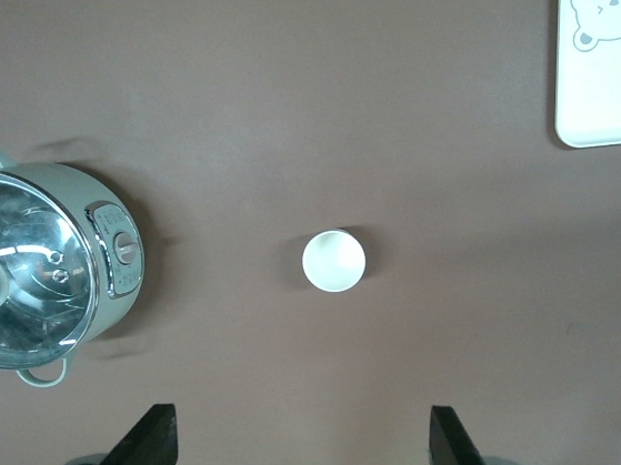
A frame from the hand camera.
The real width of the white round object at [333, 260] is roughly 0.080 m.
